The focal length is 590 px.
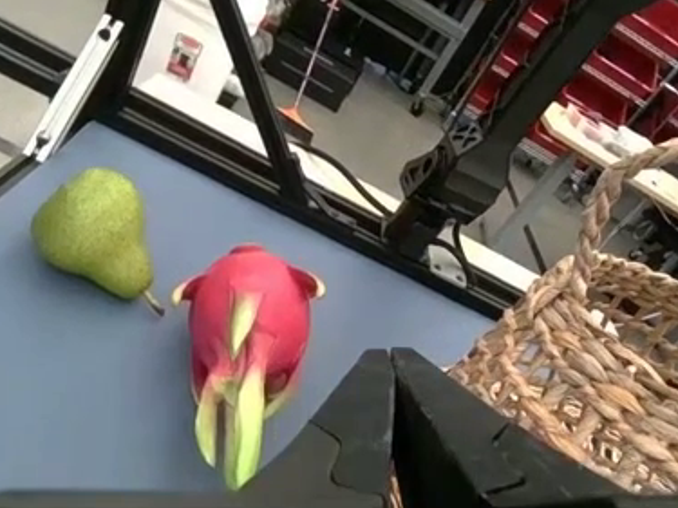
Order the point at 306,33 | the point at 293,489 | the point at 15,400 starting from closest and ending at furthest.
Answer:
1. the point at 293,489
2. the point at 15,400
3. the point at 306,33

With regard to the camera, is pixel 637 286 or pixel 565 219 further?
pixel 565 219

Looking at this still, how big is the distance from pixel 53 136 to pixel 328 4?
10.628 ft

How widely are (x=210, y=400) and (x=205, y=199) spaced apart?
0.28 meters

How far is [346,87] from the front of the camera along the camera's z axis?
3.39 m

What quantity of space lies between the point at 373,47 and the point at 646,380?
3.75 m

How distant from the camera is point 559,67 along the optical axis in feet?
1.73

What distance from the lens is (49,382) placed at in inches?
13.67

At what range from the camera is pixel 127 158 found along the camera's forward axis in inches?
22.33

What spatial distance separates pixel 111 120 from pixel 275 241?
0.679ft

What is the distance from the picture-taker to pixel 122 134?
0.59m

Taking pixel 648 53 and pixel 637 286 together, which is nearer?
pixel 637 286

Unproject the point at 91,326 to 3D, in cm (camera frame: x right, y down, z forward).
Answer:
(-16.9, 4.9, 39.4)

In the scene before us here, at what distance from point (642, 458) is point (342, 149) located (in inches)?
111.51

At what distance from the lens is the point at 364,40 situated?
3.74m

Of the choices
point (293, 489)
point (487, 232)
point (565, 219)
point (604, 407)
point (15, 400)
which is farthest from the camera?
point (565, 219)

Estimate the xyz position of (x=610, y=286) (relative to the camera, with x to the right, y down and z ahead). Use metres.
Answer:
(0.210, 0.025, 0.455)

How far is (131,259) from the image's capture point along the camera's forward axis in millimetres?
408

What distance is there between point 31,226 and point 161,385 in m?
0.14

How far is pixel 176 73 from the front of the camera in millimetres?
2217

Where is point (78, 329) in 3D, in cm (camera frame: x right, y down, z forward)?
(-17.5, 5.1, 38.7)

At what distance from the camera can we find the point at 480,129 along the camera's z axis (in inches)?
22.88

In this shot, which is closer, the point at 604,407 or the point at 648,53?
the point at 604,407
